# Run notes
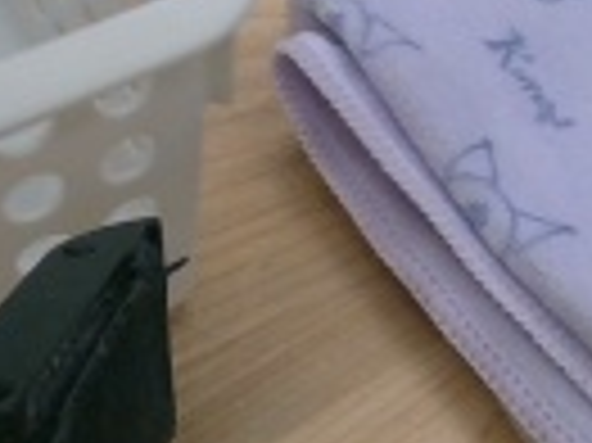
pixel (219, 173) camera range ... 221 mm.
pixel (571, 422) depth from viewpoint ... 170 mm.
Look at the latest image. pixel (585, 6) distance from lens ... 224 mm.
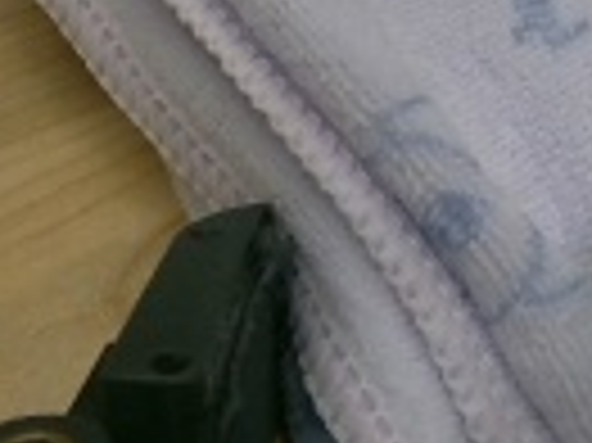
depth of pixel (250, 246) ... 87 mm.
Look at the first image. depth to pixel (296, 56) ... 205 mm.
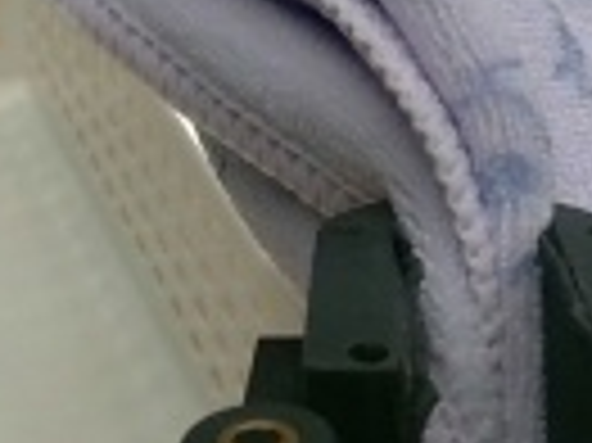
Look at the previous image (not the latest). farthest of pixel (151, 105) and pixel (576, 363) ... Pixel (151, 105).
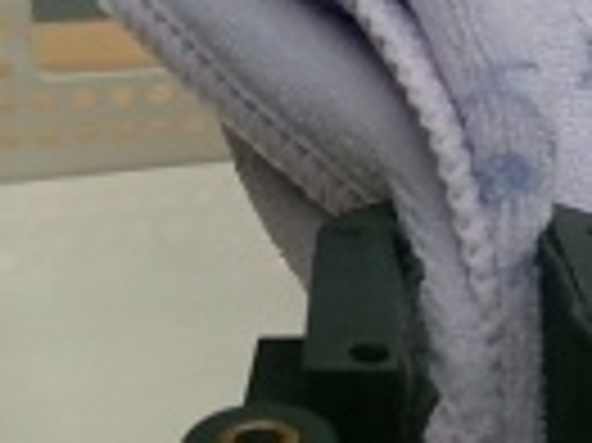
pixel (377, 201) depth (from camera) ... 111 mm.
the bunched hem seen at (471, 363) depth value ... 92 mm.
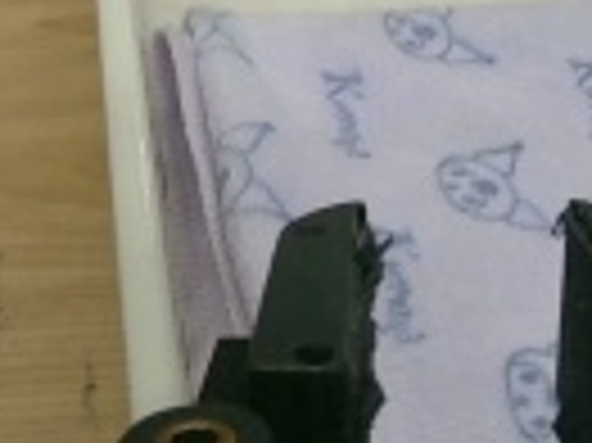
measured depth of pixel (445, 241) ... 199 mm.
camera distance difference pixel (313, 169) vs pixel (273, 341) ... 126 mm.
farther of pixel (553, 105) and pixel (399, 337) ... Pixel (553, 105).
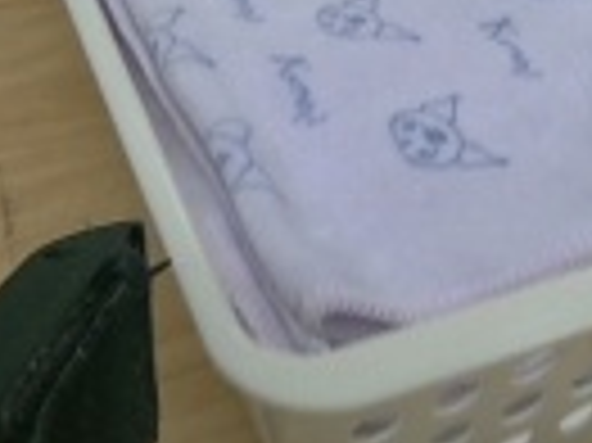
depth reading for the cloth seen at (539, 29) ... 270 mm.
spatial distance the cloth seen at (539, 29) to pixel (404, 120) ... 55 mm.
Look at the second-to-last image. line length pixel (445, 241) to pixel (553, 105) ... 53 mm.
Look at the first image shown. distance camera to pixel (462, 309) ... 187 mm.
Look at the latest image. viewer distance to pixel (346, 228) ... 224 mm.
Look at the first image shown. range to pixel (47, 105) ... 117 mm.
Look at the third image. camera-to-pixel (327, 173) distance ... 111 mm.
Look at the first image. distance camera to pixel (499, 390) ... 179 mm.
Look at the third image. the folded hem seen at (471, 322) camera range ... 93 mm.
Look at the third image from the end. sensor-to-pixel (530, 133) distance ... 96 mm.
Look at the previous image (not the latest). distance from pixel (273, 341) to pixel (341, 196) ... 124 mm.
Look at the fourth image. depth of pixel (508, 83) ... 96 mm.
